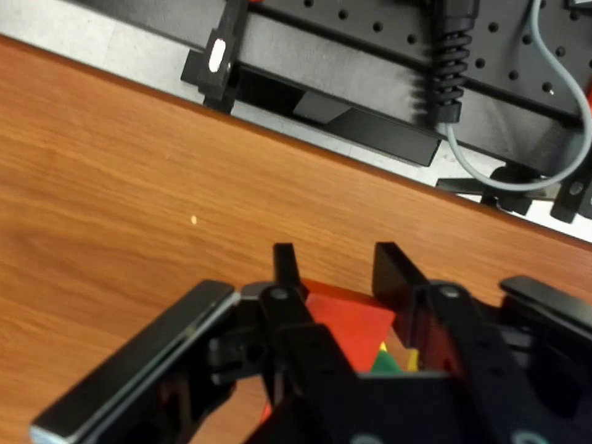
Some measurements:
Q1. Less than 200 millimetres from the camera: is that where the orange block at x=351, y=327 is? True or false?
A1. true

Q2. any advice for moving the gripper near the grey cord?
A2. Keep clear, don't snag it

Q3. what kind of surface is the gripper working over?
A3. Wood-grain tabletop

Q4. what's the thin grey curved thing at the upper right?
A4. It's a cable with a black ribbed strain relief at its end.

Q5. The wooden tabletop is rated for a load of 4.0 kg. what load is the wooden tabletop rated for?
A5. The wooden tabletop is rated for 4.0 kg.

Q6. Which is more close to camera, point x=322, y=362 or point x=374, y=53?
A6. point x=322, y=362

